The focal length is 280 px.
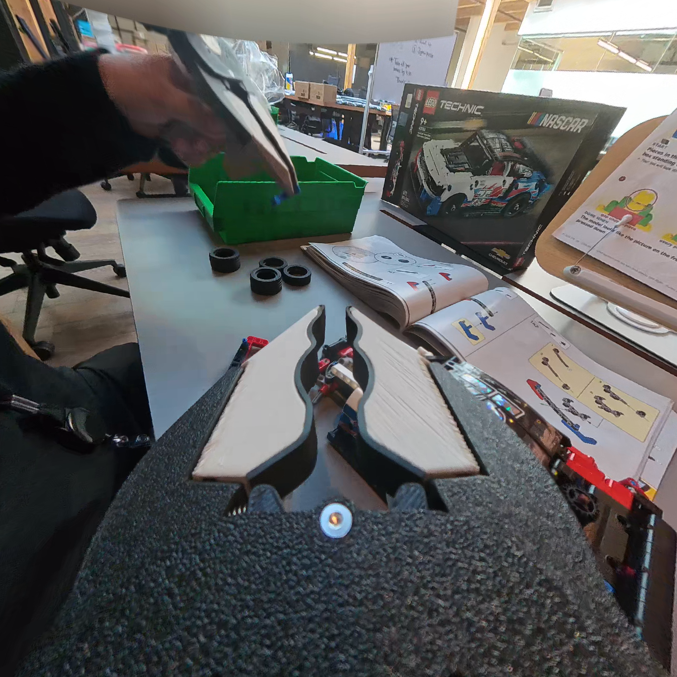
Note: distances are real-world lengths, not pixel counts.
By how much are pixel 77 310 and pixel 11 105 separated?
1.392 metres

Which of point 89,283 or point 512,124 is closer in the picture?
point 512,124

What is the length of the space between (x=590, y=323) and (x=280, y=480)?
57.2 cm

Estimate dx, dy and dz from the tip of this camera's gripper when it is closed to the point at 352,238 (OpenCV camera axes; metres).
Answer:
(0.030, -0.195, 0.438)

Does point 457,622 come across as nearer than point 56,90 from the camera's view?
Yes

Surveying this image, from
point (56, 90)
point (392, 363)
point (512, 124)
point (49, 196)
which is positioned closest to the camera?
point (392, 363)

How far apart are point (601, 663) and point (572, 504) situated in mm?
179

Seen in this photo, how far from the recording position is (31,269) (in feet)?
3.674

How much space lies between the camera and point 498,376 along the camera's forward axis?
0.320 metres

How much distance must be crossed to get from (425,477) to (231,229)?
50.9cm

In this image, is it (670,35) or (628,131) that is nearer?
(628,131)

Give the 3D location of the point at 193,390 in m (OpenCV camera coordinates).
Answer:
(-0.135, 0.048, 0.264)

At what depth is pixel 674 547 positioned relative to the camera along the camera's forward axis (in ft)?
0.562

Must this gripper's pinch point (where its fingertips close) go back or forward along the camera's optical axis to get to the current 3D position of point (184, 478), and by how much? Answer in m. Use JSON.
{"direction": "back", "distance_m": 0.091}

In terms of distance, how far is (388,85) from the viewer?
8.948 ft

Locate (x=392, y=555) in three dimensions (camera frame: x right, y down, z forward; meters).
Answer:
(0.009, 0.036, 0.047)

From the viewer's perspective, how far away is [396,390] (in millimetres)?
86

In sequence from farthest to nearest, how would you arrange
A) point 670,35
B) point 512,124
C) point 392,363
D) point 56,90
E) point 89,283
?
point 670,35 → point 89,283 → point 512,124 → point 56,90 → point 392,363

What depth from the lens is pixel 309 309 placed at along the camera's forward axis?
15.11 inches

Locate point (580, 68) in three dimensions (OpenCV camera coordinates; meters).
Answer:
(3.969, -4.420, 4.657)

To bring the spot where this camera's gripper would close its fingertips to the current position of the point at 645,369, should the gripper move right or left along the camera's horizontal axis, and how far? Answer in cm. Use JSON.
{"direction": "right", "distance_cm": 41.0}

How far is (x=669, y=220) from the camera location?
370 millimetres

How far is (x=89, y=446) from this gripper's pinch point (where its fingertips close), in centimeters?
25.9

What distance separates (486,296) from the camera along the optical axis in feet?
1.350

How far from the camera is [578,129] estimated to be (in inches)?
16.91

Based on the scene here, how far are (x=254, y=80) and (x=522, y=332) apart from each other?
0.757 meters

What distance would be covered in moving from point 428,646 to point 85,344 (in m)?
1.536
